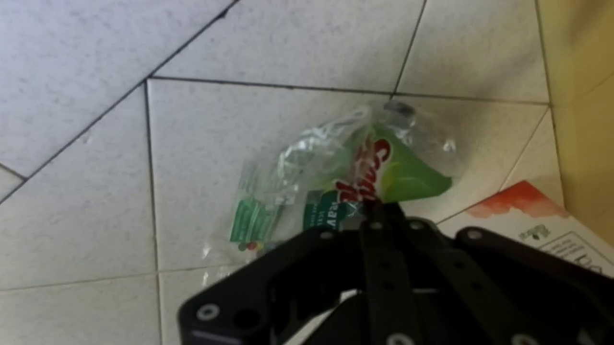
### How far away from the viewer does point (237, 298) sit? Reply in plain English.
Point (237, 298) has a depth from the camera of 3.6 in.

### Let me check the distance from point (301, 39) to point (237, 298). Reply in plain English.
Point (237, 298) lies at a distance from point (301, 39) of about 4.0 in.

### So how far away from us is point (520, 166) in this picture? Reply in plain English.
The z-distance from the camera to point (520, 166) is 8.8 in.

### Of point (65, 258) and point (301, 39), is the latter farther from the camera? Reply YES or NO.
NO.

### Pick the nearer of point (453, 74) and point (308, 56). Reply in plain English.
Of point (453, 74) and point (308, 56), the camera is closer to point (308, 56).

